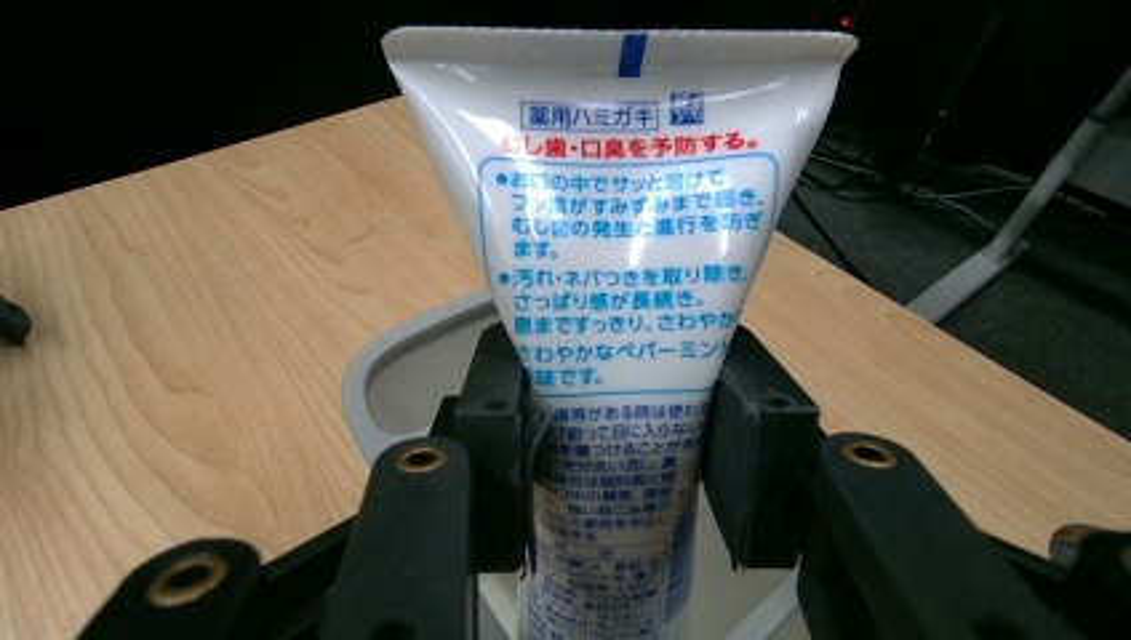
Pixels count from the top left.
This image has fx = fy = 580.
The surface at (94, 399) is 0.0 centimeters above the table.
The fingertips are 15.2 centimeters off the table.
